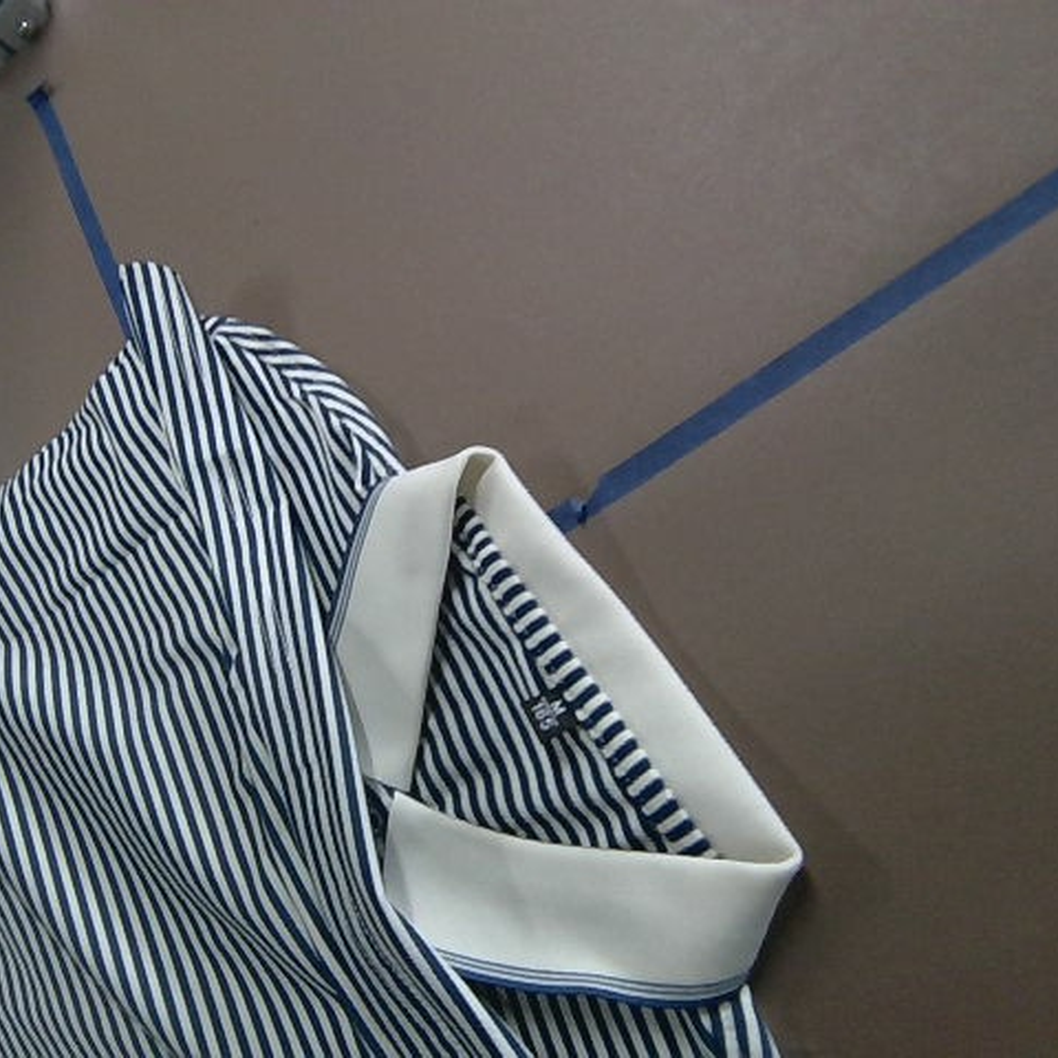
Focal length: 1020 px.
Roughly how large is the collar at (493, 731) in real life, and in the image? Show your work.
Real size: about 17.8 cm
Opposite edges: (359, 541), (684, 999)
Size in the image = sqrt((684 - 359)^2 + (999 - 541)^2) = 562 px
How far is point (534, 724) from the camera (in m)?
0.322
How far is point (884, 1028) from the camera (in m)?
0.267
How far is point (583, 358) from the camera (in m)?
0.346
